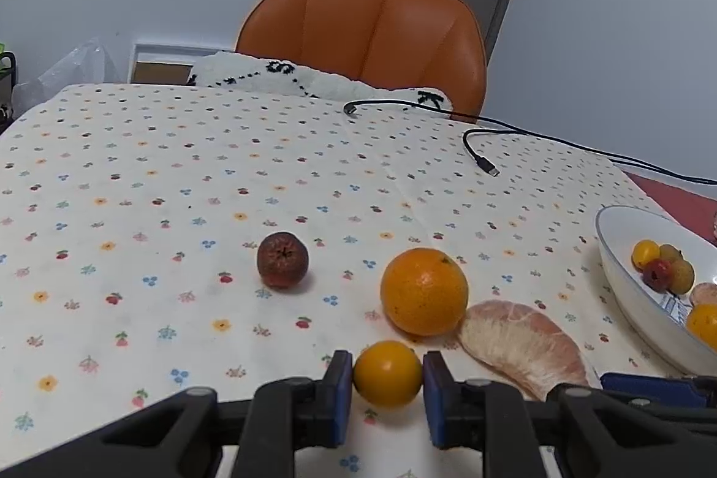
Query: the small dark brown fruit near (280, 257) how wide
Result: The small dark brown fruit near (280, 257): about 24 millimetres.
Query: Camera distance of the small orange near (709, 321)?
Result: 239 millimetres or so.
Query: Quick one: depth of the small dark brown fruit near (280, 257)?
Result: It's about 208 millimetres away.
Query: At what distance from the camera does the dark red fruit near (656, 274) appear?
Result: It's 311 millimetres away.
